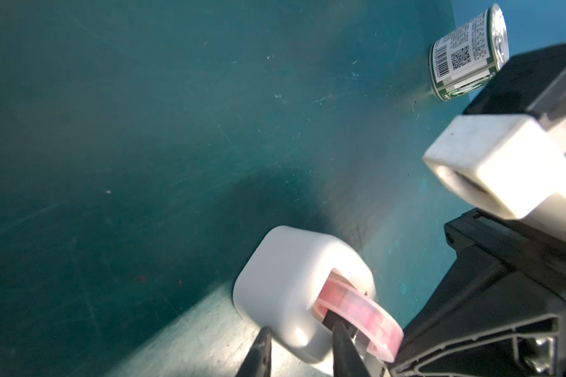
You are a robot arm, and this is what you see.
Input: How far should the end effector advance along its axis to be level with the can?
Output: 21.2 cm
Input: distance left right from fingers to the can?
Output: 18.1 cm right
